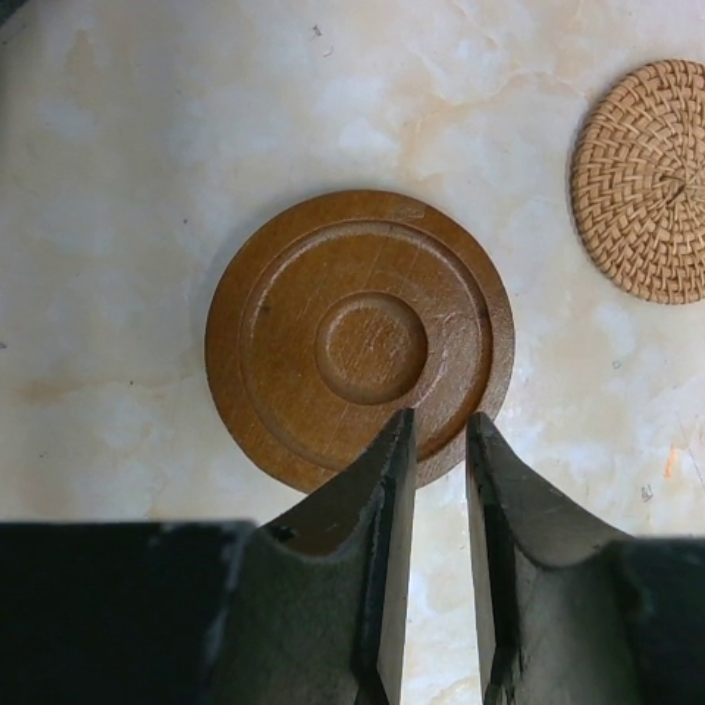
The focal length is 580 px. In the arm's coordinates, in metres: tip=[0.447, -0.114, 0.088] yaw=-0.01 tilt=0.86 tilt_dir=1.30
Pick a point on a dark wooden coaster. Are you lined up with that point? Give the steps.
Dark wooden coaster: at (360, 309)
Going straight down, the gripper lands at: (393, 398)
Offset right in the image ≈ -0.012 m
Offset up in the image ≈ 0.032 m
Image right, in the arm's axes = (cos(yaw), sin(yaw)) = (cos(-0.01), sin(-0.01)) = (1.000, -0.010)
Image up, in the arm's axes = (-sin(yaw), cos(yaw)) = (0.010, 1.000)
Move = offset right · image right + offset up · image up = -0.012 · (1.000, -0.010) + 0.032 · (0.010, 1.000) = (-0.012, 0.032) m
Goal = tip + move = (0.447, -0.114) + (-0.012, 0.032) = (0.435, -0.082) m
Length of the move = √((-0.012)² + 0.032²) = 0.034 m
Lined up (within 0.02 m)? 0.034 ≥ 0.02, so no
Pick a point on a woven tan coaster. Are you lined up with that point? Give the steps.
Woven tan coaster: at (673, 175)
Going straight down, the gripper lands at: (393, 398)
Offset right in the image ≈ 0.118 m
Offset up in the image ≈ 0.088 m
Image right, in the arm's axes = (cos(yaw), sin(yaw)) = (cos(-0.01), sin(-0.01)) = (1.000, -0.010)
Image up, in the arm's axes = (-sin(yaw), cos(yaw)) = (0.010, 1.000)
Move = offset right · image right + offset up · image up = 0.118 · (1.000, -0.010) + 0.088 · (0.010, 1.000) = (0.119, 0.087) m
Goal = tip + move = (0.447, -0.114) + (0.119, 0.087) = (0.566, -0.027) m
Length of the move = √(0.119² + 0.087²) = 0.147 m
Lined up (within 0.02 m)? 0.147 ≥ 0.02, so no
